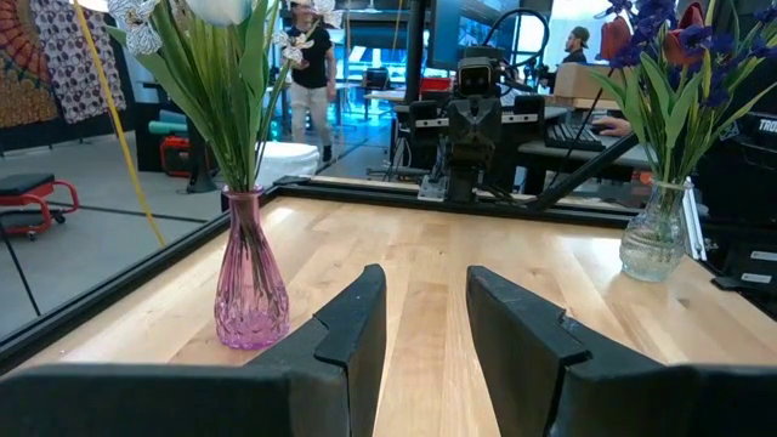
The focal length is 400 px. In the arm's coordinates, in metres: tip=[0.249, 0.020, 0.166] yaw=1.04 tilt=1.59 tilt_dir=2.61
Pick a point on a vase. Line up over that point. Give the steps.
Vase: pixel (251, 298)
Going straight down, the gripper lands: below the picture
Offset right in the picture ≈ -0.129 m
Offset up in the picture ≈ 0.210 m
Picture right, in the arm's axes = (cos(yaw), sin(yaw)) = (cos(1.04), sin(1.04)) = (0.506, 0.862)
Picture up, in the arm's axes = (-sin(yaw), cos(yaw)) = (-0.862, 0.506)
Move = offset right × picture right + offset up × picture up = -0.129 × (0.506, 0.862) + 0.210 × (-0.862, 0.506) = (-0.246, -0.005) m
New position = tip + move = (0.249, 0.020) + (-0.246, -0.005) = (0.003, 0.015) m
Distance to move = √((-0.246)² + (-0.005)²) = 0.246 m
Lined up before moving (within 0.02 m)? 0.246 ≥ 0.02, so no
